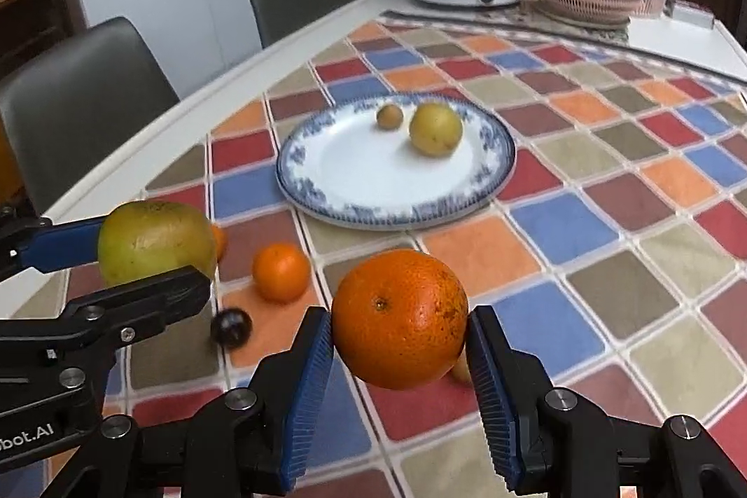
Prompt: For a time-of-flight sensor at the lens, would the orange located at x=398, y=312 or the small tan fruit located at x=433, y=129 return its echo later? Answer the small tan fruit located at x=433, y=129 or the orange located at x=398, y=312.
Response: the small tan fruit

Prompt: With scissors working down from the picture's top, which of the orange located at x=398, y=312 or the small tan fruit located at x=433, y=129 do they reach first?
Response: the small tan fruit

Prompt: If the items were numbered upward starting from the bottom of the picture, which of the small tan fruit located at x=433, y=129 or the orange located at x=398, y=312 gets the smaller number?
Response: the orange

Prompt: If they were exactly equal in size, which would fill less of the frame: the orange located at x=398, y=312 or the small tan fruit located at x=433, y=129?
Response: the small tan fruit

